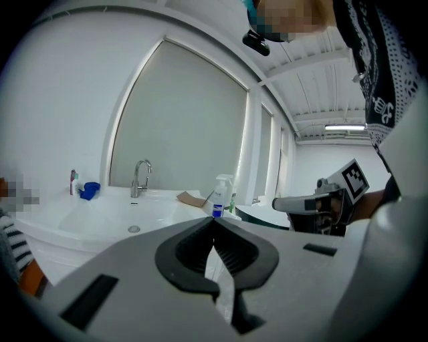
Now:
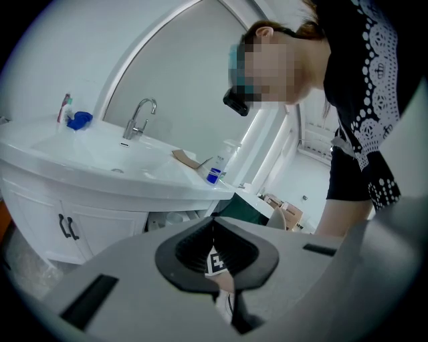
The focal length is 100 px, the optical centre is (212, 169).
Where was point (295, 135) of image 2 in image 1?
[288, 131]
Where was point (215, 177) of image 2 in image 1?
[219, 212]
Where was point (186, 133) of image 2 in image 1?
[186, 173]
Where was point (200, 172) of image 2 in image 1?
[206, 209]
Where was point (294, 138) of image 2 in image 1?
[288, 134]
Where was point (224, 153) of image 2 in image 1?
[220, 188]
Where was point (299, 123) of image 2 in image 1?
[286, 119]
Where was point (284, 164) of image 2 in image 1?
[289, 162]
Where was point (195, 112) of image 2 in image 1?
[187, 152]
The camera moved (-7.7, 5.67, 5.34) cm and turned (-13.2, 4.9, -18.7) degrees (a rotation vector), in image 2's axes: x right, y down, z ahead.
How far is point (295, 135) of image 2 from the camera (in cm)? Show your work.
Match in image 1: (288, 131)
Lens distortion: too large to triangulate
Depth ≈ 258.3 cm
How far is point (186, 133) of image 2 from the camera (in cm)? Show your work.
Match in image 1: (186, 173)
Lens distortion: small
Without the rotation = (186, 173) rotated by (13.2, -4.9, 18.7) degrees = (180, 139)
Parallax in x = 180 - 186 = -6 px, too small to triangulate
Depth ≈ 92.1 cm
